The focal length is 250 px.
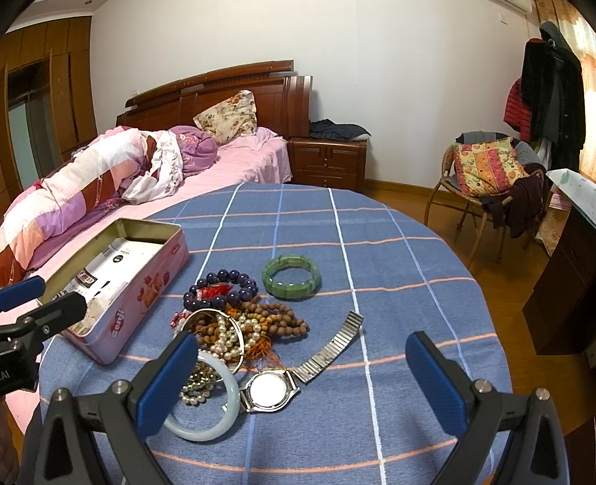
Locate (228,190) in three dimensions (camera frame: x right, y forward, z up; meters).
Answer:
(-0.142, 0.490, 0.106)

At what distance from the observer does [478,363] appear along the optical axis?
6.49 inches

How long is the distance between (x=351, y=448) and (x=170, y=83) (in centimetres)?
256.1

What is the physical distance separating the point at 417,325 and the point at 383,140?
6.387ft

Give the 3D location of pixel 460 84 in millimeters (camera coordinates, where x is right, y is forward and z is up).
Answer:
(1280, 1382, 1292)

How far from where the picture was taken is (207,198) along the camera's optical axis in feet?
1.52

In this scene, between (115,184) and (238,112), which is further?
(238,112)

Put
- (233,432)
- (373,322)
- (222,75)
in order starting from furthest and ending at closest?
(222,75), (373,322), (233,432)

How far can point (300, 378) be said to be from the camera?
0.18 meters

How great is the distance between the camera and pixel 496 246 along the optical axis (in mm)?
1345

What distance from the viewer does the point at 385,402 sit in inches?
6.19

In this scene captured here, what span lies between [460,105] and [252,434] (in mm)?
2278

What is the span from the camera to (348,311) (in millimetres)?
245

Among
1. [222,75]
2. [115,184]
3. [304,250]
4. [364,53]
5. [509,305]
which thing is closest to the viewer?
[304,250]

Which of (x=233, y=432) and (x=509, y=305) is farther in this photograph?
(x=509, y=305)

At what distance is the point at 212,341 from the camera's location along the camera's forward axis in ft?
0.67

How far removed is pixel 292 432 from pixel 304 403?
27 millimetres

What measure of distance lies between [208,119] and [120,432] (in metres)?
1.91

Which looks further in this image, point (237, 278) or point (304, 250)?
point (304, 250)

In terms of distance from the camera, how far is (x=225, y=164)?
48.83 inches

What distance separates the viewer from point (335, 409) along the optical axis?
0.16 m

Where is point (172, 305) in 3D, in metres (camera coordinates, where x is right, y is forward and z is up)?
(-0.145, 0.256, -0.069)

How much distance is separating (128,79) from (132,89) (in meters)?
0.15
